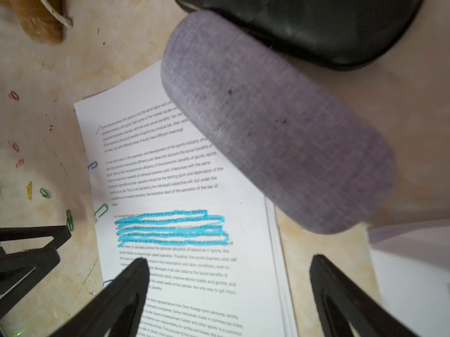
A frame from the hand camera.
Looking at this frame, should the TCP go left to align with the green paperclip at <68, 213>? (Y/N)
Y
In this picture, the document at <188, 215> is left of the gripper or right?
left
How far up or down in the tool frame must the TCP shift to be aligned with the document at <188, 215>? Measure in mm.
down 30 mm
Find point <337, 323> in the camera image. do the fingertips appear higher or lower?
higher
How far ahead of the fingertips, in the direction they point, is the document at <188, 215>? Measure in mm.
75 mm
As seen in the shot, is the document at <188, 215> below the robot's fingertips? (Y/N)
N
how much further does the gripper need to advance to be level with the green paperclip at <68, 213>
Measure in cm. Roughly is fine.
14 cm
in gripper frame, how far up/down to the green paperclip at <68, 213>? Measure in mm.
down 85 mm
